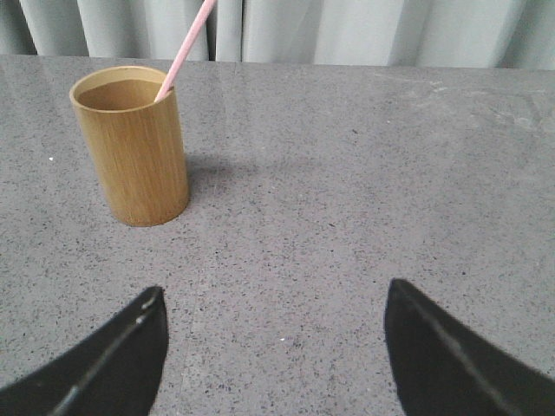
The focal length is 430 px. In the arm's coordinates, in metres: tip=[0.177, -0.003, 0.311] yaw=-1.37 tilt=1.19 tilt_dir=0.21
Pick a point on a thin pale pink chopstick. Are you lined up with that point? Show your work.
Thin pale pink chopstick: pixel (184, 51)
Where the gripper would land if lowered straight down: below the picture
Gap right in the picture: about -0.074 m
Gap up in the picture: about 0.259 m
Picture right, in the arm's axes = (cos(yaw), sin(yaw)) = (cos(-1.37), sin(-1.37)) = (0.199, -0.980)
Picture up, in the arm's axes = (-sin(yaw), cos(yaw)) = (0.980, 0.199)
Move = gap right * picture right + gap up * picture up = -0.074 * (0.199, -0.980) + 0.259 * (0.980, 0.199) = (0.239, 0.124) m
Goal = tip + move = (0.177, -0.003) + (0.239, 0.124) = (0.416, 0.121) m
Distance to move = sqrt(0.239^2 + 0.124^2) = 0.269 m
Lined up (within 0.02 m)? 0.269 >= 0.02, so no
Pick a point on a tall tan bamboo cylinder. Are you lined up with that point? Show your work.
Tall tan bamboo cylinder: pixel (134, 147)
Where the gripper would land if lowered straight down: below the picture
Gap right in the picture: about -0.120 m
Gap up in the picture: about 0.220 m
Picture right, in the arm's axes = (cos(yaw), sin(yaw)) = (cos(-1.37), sin(-1.37)) = (0.199, -0.980)
Picture up, in the arm's axes = (-sin(yaw), cos(yaw)) = (0.980, 0.199)
Move = gap right * picture right + gap up * picture up = -0.120 * (0.199, -0.980) + 0.220 * (0.980, 0.199) = (0.192, 0.161) m
Goal = tip + move = (0.177, -0.003) + (0.192, 0.161) = (0.369, 0.158) m
Distance to move = sqrt(0.192^2 + 0.161^2) = 0.251 m
Lined up (within 0.02 m)? 0.251 >= 0.02, so no
